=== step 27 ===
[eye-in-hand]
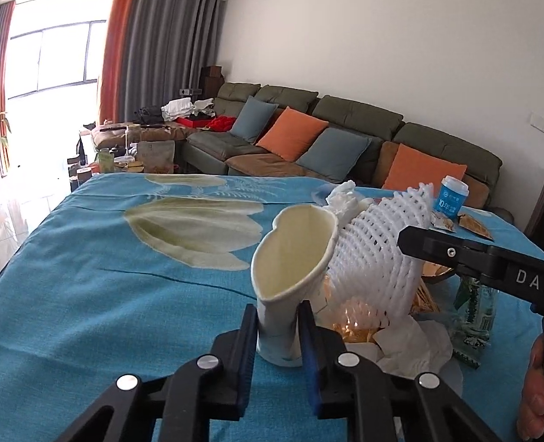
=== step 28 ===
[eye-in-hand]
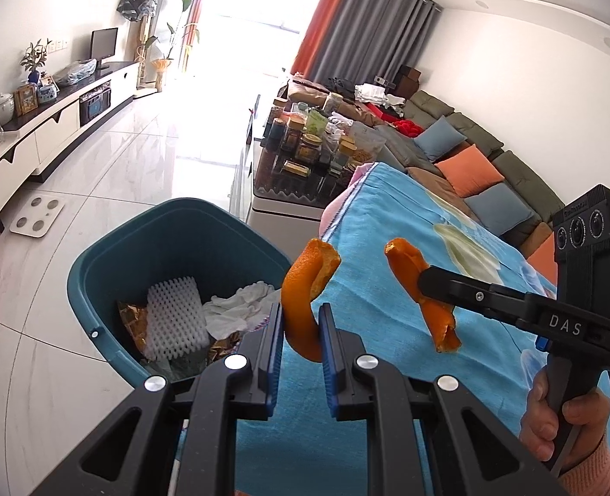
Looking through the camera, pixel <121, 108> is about 172.7cm away.
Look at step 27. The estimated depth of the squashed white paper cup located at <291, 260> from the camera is 13.2cm.
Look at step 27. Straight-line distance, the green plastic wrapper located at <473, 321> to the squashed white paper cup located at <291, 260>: 16.3cm.
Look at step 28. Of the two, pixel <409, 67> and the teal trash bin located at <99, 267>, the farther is pixel <409, 67>.
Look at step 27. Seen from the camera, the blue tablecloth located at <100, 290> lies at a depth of 16.7cm.
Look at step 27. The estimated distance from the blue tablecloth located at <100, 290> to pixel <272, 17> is 325.5cm.
